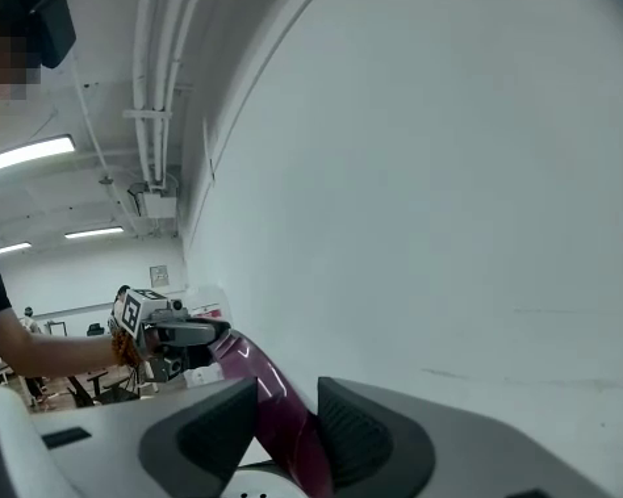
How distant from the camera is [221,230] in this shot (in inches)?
52.51

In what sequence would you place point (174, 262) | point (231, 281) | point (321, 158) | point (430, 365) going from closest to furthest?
point (430, 365)
point (321, 158)
point (231, 281)
point (174, 262)

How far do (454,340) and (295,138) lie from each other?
66.0 cm

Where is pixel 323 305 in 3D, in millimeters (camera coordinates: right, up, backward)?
(37, -156, -536)

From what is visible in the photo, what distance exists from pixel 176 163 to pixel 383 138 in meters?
3.64

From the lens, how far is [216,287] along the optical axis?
4.516 feet

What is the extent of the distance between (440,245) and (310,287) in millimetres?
371

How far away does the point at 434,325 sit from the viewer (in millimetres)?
309

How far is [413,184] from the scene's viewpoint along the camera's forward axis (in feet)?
1.12

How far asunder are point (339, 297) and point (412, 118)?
41.5cm

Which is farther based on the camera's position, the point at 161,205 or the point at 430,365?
the point at 161,205

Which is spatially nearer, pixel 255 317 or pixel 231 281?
pixel 255 317

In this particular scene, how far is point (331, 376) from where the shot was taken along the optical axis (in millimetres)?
511

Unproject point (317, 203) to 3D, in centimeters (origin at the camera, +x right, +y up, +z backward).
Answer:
(1.7, 12.5, -54.2)

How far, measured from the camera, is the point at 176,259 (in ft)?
15.76

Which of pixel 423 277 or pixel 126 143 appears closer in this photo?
pixel 423 277

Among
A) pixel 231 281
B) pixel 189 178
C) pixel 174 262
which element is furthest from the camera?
pixel 174 262

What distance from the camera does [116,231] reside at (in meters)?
3.30

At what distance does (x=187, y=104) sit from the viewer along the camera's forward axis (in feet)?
6.54

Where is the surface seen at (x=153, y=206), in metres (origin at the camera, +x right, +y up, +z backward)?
(-2.657, 0.806, -2.763)

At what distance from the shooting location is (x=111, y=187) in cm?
244.0

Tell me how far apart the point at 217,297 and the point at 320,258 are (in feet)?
3.66

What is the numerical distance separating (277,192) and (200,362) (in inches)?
23.05
